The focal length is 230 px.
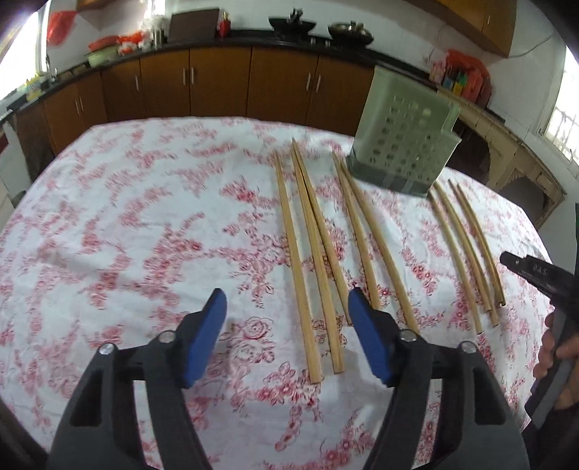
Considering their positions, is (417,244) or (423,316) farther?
(417,244)

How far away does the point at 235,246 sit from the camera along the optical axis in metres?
0.180

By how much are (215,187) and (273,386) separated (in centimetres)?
19.1

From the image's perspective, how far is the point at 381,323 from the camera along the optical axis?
83 millimetres

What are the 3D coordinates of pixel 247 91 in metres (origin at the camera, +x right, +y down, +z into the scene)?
(-0.245, -0.851, 1.120)

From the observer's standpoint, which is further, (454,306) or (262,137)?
(262,137)

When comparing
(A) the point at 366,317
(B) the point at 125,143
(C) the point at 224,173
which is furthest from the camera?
(B) the point at 125,143

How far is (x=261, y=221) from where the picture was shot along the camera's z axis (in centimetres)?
20.1

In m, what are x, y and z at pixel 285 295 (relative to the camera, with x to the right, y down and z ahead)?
(-0.003, 0.044, 0.159)

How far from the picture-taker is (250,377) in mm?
117

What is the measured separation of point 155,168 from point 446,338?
1.176ft

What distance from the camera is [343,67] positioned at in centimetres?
98.7

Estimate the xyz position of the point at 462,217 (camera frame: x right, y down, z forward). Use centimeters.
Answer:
(27.0, -2.7, 27.5)

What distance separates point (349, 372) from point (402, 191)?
0.776ft

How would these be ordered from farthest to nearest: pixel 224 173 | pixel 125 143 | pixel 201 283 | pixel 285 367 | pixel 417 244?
pixel 125 143 > pixel 224 173 > pixel 417 244 > pixel 201 283 > pixel 285 367

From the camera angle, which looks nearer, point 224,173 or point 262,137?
point 224,173

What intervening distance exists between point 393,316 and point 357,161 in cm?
19.2

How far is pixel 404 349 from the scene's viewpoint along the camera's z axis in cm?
6.7

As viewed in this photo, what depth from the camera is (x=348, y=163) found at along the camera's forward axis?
0.288 metres

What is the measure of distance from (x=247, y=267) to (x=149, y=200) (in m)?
0.130

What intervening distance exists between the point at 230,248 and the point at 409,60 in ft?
6.820

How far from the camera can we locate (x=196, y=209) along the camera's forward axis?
0.199m

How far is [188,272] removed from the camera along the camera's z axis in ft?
0.514
